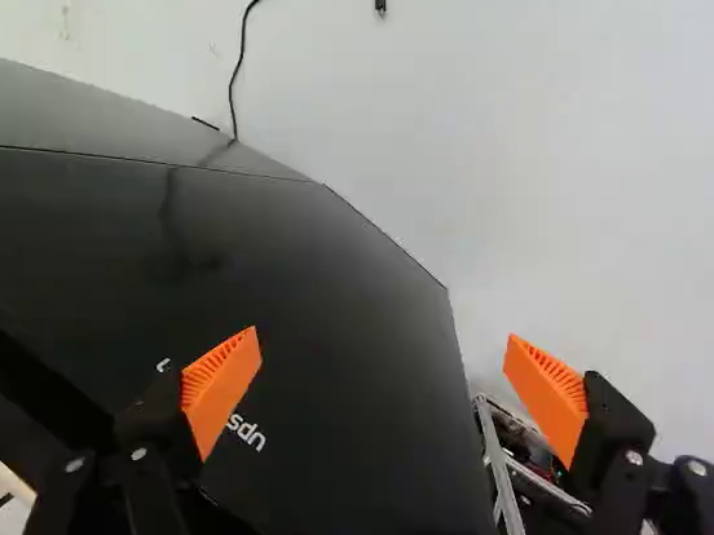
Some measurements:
Q: Check the photo: how much farther is the point at (263, 12) than the point at (546, 76)? Measure in mm.
A: Approximately 115mm.
Q: What is the depth value of the point at (589, 352)? Measure in mm.
A: Approximately 831mm.
Q: Estimate the camera's range to the point at (480, 365). Measure in mm.
A: Approximately 900mm.
Q: Along the viewing direction, how far away is the point at (424, 133)? Measure in mm.
A: Approximately 824mm.
Q: How far off is the point at (678, 440) from whoever took this picture? Measure in mm.
A: Approximately 811mm.
Q: How far off is the point at (480, 365) from the point at (546, 76)? Measure in mm.
A: Approximately 795mm.
Q: Find the distance between the point at (242, 1) and the camera. Measure in mm.
A: Approximately 855mm.
